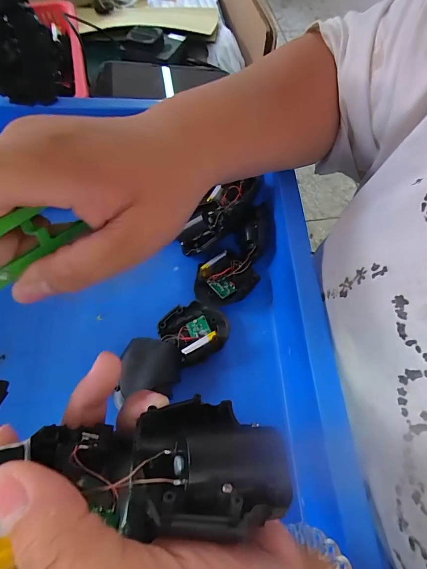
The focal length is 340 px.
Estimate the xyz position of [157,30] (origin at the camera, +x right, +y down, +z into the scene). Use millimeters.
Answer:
(-79, -360, 473)

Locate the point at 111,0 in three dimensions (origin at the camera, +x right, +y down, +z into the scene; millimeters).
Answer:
(-175, -494, 582)

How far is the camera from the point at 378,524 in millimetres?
186

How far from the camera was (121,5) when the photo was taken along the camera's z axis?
58.9 cm

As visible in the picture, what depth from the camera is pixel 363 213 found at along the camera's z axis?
0.229m

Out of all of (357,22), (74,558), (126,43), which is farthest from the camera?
(126,43)

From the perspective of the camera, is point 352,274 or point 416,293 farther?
point 352,274

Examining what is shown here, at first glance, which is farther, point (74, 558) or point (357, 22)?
point (357, 22)

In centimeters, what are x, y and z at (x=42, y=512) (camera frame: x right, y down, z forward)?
(-4.2, 5.6, 8.5)

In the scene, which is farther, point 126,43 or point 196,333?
point 126,43

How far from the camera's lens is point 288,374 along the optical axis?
0.955 ft

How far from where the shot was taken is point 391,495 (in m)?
0.177

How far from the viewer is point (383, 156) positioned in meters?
0.239

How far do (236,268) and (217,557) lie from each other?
0.247 metres

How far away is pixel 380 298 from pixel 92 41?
1.838 feet

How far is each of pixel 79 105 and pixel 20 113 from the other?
5.8 centimetres

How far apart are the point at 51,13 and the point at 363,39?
1.559ft

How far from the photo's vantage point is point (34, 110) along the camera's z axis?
1.085 ft

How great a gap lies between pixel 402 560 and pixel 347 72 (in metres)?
0.305

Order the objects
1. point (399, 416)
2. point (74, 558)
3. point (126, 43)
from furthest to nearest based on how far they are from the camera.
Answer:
point (126, 43)
point (399, 416)
point (74, 558)

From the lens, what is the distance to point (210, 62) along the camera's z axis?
0.493 metres

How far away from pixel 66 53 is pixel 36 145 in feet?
1.416

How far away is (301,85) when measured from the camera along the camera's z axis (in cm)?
23.1
